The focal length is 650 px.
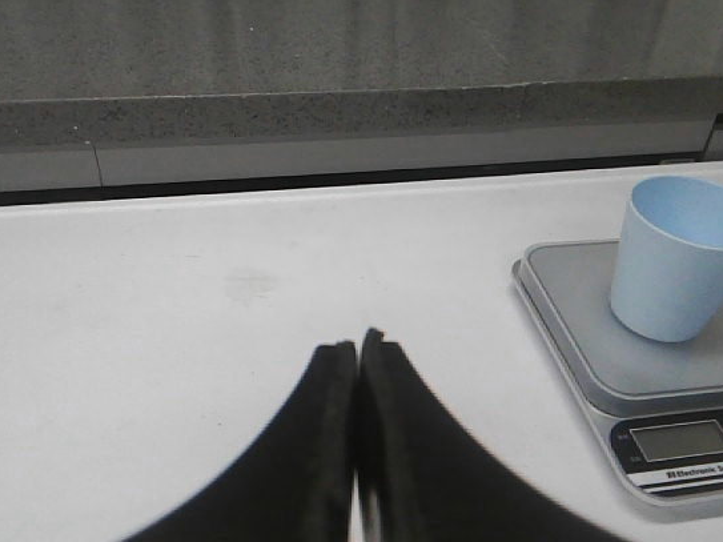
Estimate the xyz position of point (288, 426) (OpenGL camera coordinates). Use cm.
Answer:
(-1.0, -2.1, -9.0)

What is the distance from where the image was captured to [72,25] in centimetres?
63.3

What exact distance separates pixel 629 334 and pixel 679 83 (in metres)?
0.309

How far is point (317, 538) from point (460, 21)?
680 mm

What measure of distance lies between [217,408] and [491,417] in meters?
0.167

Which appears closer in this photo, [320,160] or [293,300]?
[293,300]

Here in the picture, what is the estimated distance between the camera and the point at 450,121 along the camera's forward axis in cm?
58.1

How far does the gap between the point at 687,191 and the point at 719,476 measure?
0.166 metres

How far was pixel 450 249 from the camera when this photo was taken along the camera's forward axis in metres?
0.533

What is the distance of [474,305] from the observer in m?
0.482

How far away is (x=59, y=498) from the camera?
0.353 metres

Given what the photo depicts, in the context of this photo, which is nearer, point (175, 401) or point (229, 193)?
point (175, 401)

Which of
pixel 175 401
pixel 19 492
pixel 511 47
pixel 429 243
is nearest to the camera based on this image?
pixel 19 492

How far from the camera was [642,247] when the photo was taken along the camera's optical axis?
1.236 feet

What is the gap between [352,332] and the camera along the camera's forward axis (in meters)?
0.457

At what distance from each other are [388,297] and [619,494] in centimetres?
19.8

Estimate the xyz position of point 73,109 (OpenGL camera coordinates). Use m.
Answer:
(-0.228, 0.128, -0.513)

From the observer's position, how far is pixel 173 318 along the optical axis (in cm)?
46.0

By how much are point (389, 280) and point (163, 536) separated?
1.447ft

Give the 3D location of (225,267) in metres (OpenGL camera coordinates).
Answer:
(-0.106, 0.003, -0.507)

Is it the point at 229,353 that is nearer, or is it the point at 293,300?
the point at 229,353

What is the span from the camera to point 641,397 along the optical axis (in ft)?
1.244

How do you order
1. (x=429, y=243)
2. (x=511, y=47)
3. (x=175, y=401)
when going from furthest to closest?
(x=511, y=47)
(x=429, y=243)
(x=175, y=401)
